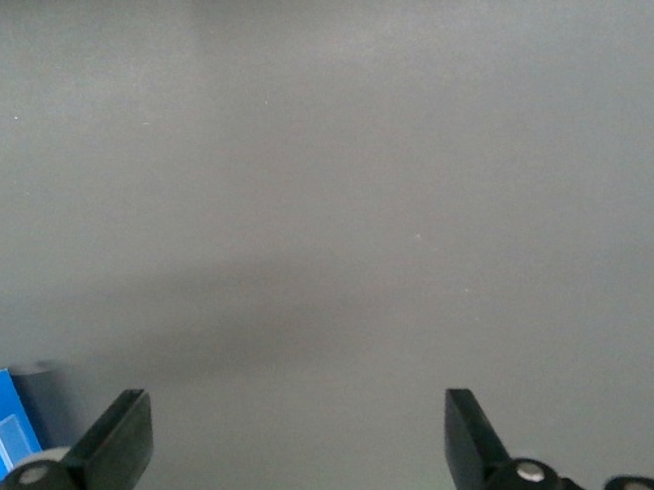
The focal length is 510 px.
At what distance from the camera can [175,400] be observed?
2.024ft

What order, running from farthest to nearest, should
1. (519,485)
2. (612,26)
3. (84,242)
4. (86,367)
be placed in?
(86,367)
(84,242)
(612,26)
(519,485)

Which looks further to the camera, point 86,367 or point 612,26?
point 86,367

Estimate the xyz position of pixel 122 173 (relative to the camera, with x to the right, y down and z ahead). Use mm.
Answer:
(-223, -79, 545)

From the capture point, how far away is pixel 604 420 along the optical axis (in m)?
0.625

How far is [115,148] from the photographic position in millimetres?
538

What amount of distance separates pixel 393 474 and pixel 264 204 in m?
0.378

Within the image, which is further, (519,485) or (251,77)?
(251,77)

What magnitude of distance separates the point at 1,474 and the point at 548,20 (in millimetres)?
773

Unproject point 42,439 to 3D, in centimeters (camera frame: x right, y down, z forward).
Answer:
(-35.5, 24.3, 63.0)

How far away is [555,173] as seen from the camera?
54.7cm

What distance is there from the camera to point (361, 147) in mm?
539

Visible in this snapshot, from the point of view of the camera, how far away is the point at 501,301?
1.918 feet

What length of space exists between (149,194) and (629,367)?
594 mm

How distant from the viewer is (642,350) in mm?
601

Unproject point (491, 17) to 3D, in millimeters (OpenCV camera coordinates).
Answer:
(167, -231, 506)

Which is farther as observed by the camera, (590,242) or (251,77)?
(590,242)

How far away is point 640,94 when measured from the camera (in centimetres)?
52.6

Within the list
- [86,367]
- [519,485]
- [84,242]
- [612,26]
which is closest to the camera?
[519,485]

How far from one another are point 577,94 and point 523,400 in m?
0.359

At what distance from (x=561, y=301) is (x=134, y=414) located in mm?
550

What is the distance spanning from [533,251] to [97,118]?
1.634 ft

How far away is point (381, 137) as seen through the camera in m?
0.536
